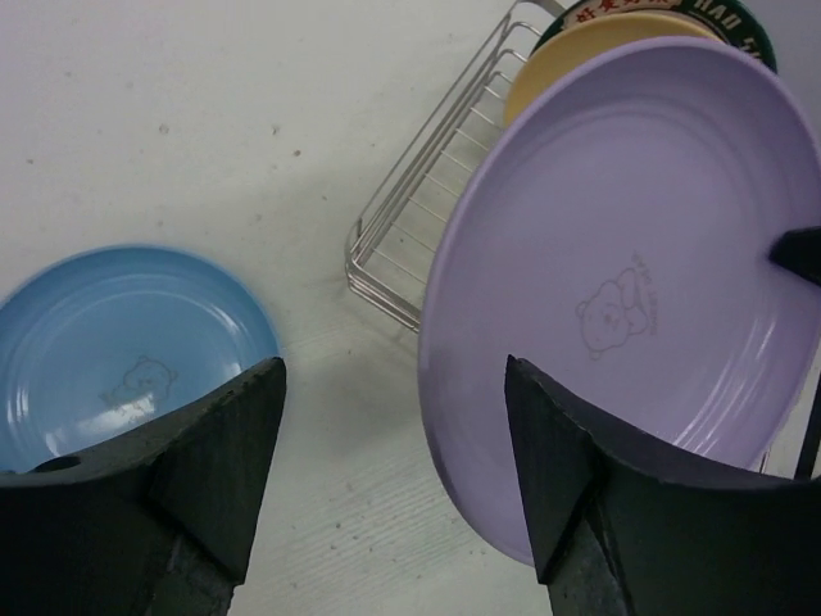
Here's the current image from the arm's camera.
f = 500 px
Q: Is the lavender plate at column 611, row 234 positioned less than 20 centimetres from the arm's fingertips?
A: yes
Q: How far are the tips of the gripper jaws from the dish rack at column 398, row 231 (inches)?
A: 12.5 inches
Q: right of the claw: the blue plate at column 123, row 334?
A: no
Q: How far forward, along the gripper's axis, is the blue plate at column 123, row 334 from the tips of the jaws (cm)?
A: 14.9 centimetres
